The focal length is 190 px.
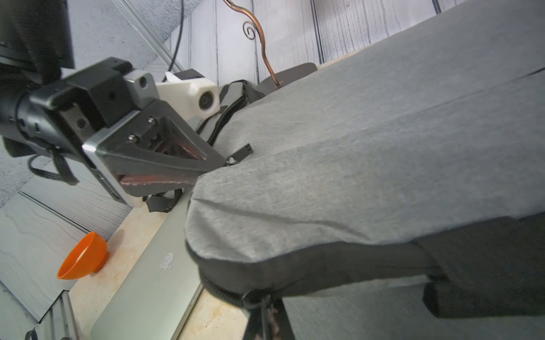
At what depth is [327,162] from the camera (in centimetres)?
9.7

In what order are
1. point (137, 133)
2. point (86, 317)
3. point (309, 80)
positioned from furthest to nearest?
point (86, 317) > point (309, 80) > point (137, 133)

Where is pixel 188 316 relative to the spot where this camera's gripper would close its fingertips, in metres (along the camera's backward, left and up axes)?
(-0.154, 0.106, -0.118)

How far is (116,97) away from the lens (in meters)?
0.127

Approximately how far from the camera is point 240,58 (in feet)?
1.904

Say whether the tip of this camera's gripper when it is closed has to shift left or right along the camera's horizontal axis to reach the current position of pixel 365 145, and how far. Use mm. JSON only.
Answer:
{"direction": "right", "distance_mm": 46}

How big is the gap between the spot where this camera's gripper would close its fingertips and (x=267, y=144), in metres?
0.096

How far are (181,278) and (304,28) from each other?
1.797 ft

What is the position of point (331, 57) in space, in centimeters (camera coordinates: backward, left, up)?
(-46.8, -15.3, 27.4)

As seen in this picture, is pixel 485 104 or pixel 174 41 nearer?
pixel 485 104

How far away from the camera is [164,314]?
0.260m

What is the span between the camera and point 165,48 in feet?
2.162

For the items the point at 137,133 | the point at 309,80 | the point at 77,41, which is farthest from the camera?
the point at 77,41

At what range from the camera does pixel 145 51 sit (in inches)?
26.14

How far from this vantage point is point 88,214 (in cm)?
54.7

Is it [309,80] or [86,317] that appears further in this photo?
[86,317]

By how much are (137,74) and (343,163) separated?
149 millimetres

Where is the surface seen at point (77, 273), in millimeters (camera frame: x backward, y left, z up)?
(-425, 429, -200)

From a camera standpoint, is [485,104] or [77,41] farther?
[77,41]

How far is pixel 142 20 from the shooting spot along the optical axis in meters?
0.608

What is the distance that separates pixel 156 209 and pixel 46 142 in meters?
0.339

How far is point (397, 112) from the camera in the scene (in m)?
0.122

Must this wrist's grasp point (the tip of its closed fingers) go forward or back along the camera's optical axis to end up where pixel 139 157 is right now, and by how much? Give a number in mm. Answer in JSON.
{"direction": "forward", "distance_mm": 29}

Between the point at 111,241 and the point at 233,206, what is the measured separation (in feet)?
2.044

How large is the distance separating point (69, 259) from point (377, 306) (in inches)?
25.30

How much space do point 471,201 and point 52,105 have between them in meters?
0.201

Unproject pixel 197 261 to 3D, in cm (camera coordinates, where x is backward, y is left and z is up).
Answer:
(-8.7, 3.3, -3.6)
